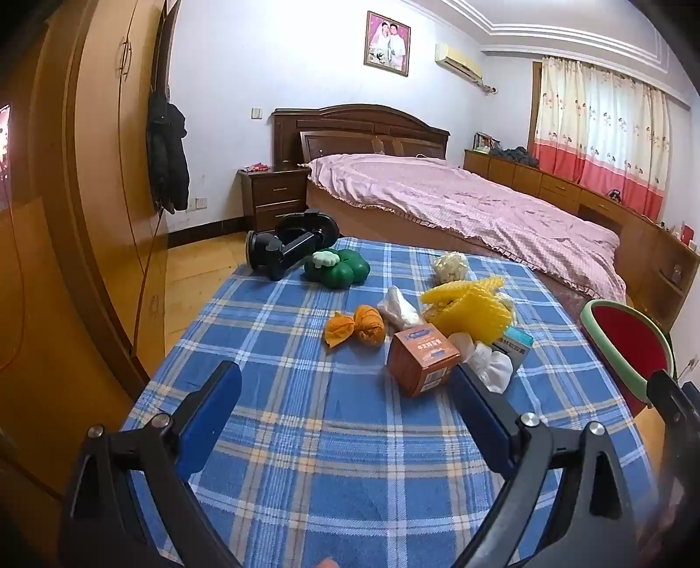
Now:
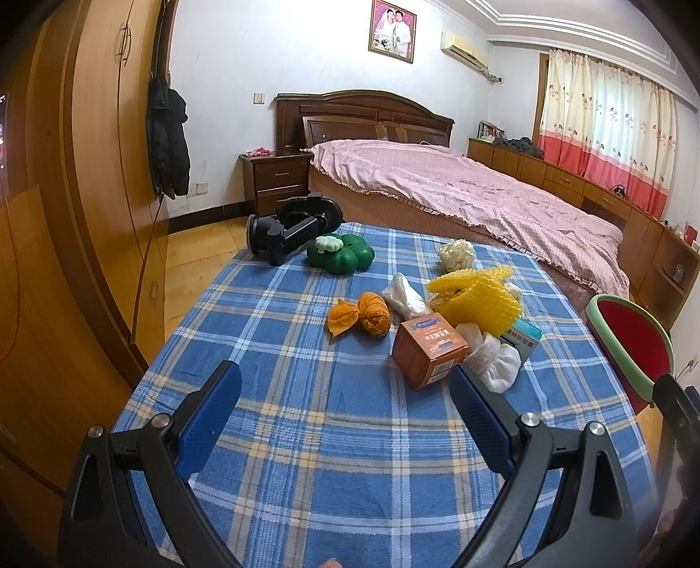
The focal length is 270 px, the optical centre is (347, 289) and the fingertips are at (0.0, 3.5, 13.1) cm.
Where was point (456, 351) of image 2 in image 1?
[448, 360]
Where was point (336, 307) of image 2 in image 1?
[332, 320]
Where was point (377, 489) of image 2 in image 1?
[373, 493]
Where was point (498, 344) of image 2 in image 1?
[490, 352]
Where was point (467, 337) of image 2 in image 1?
[459, 346]
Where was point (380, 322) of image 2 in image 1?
[375, 333]
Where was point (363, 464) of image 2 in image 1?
[360, 468]
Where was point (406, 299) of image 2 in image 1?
[400, 311]
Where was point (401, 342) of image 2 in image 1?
[395, 352]
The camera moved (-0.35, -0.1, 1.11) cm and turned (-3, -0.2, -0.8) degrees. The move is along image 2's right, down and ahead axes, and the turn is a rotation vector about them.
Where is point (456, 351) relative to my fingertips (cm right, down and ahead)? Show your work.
In image 1: (448, 360)
Lens distortion: small
With the camera's turn undone = (448, 360) rotated by (3, 0.2, 0.8) degrees = (447, 347)
Disparity in x = 447 - 456 = -9 px, too small to triangulate
Estimated depth ≈ 20.4 cm
Right of the camera ≈ 8.9 cm
Down from the camera ≈ 5.1 cm
Offset = (right, down, depth) - fingertips = (8.9, 5.1, 20.4) - (0.0, 3.5, 13.1) = (8.9, 1.6, 7.3) cm
Between the fingers? no
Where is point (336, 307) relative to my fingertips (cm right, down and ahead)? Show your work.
In image 1: (332, 320)
Lens distortion: small
With the camera's turn undone = (332, 320) rotated by (3, 0.2, 0.8) degrees = (333, 306)
Disparity in x = 333 - 336 = -3 px, too small to triangulate
Estimated depth ≈ 28.5 cm
Right of the camera = (x - centre x) * depth / focal length = (336 - 347) * 28.5 / 270 = -1.2 cm
Down from the camera = (y - centre y) * depth / focal length = (307 - 289) * 28.5 / 270 = 1.9 cm
Offset = (right, down, depth) - fingertips = (-1.2, 1.9, 28.5) - (0.0, 3.5, 13.1) = (-1.2, -1.6, 15.4) cm
Between the fingers? no
